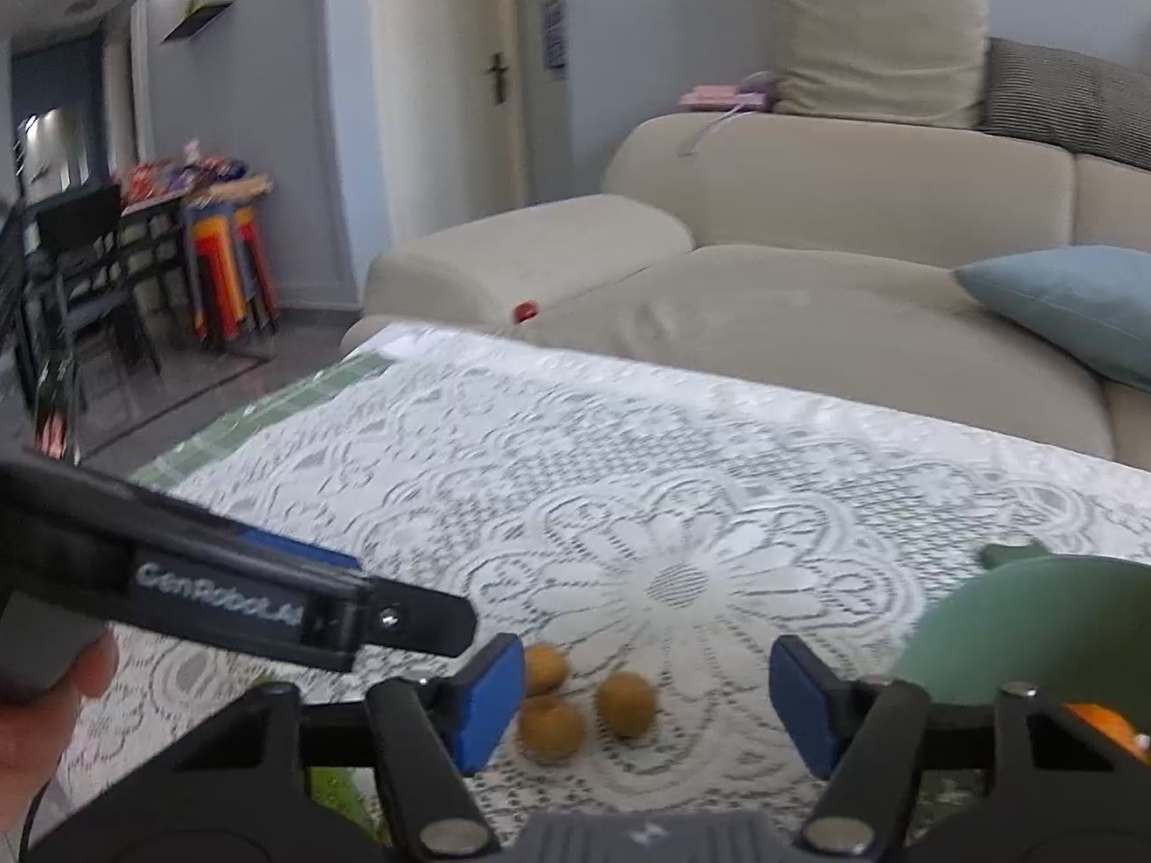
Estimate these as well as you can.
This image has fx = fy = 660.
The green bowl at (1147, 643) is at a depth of 8.1 inches.
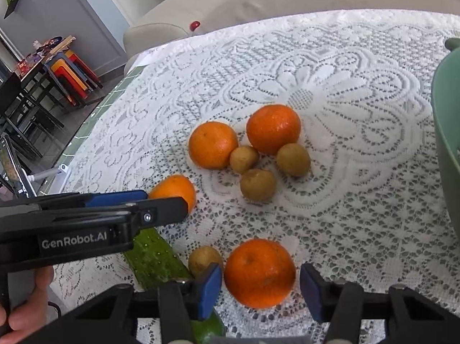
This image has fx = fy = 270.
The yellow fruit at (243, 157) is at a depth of 8.8 inches.
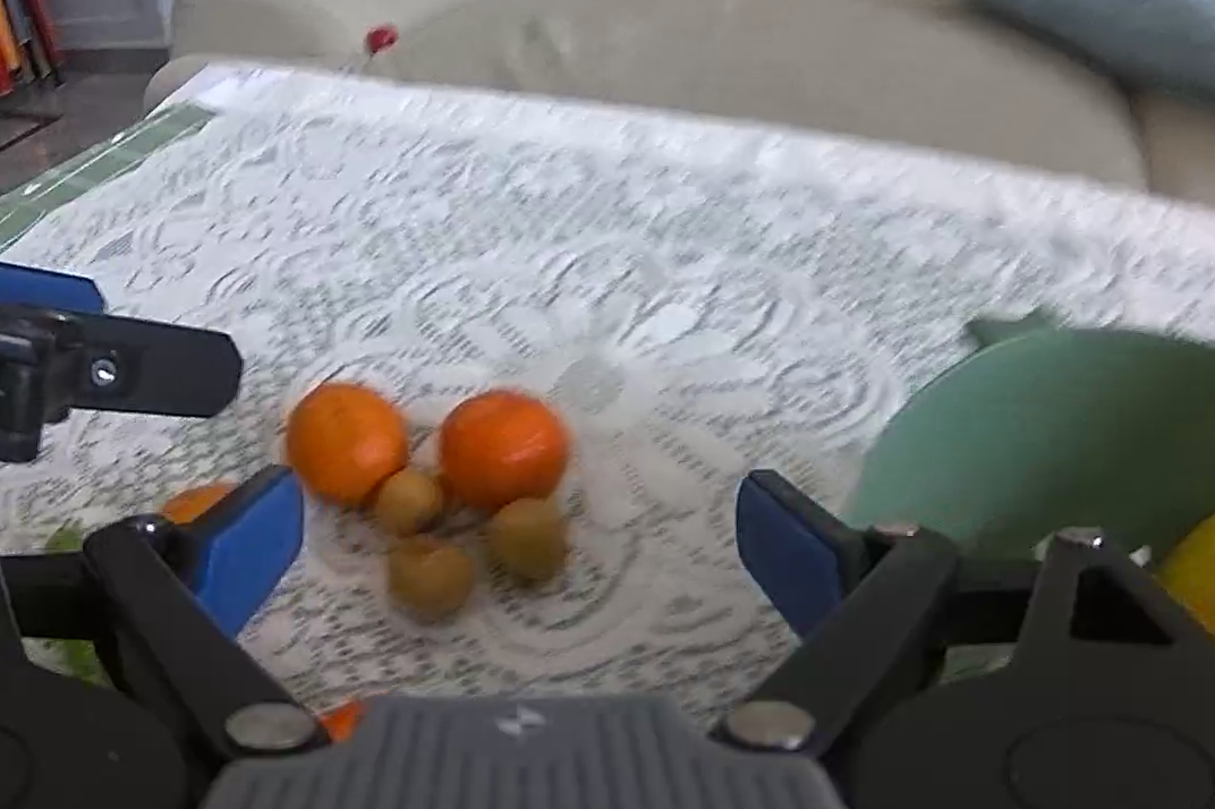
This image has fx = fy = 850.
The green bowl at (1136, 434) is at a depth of 8.3 inches.
